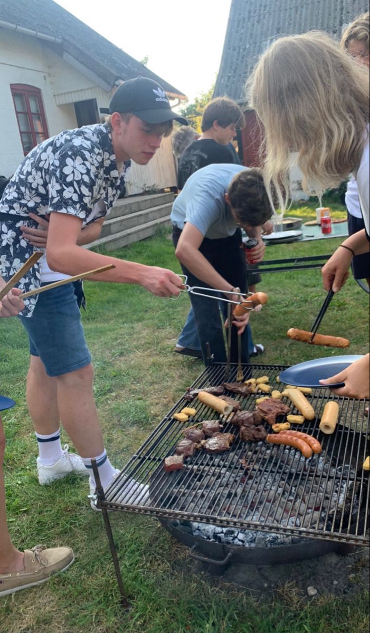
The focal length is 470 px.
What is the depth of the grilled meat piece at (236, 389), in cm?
270.7
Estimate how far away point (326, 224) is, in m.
5.004
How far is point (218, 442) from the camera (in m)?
2.281
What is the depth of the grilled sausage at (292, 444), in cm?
220.3
